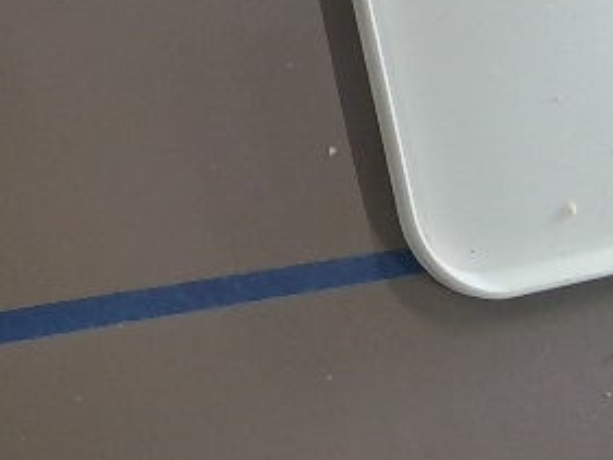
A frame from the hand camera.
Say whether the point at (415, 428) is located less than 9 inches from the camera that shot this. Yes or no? No
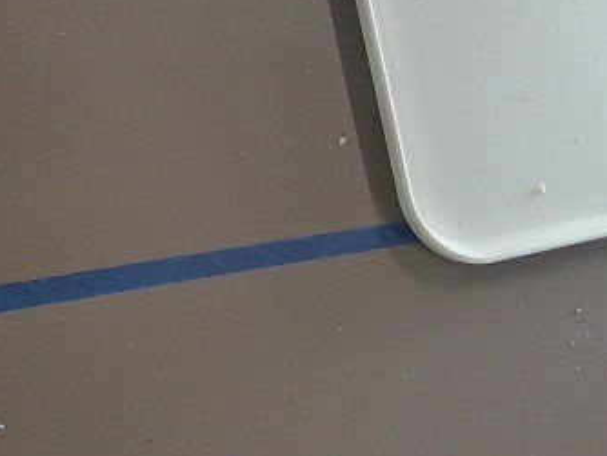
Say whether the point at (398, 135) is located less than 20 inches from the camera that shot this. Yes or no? Yes
